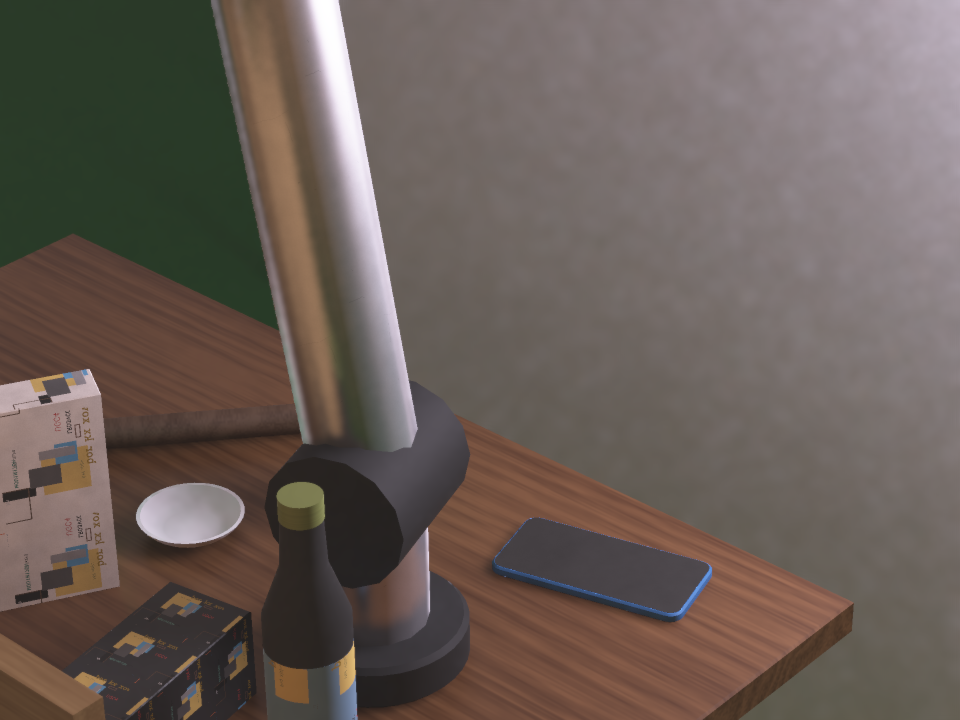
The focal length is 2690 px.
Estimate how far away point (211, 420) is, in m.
2.177
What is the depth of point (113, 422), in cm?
217.2
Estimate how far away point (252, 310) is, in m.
3.624
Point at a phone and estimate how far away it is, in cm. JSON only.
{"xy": [603, 569], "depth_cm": 201.9}
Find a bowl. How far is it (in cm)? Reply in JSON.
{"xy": [190, 514], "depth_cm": 209.5}
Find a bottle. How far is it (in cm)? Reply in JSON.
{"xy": [307, 619], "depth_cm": 173.0}
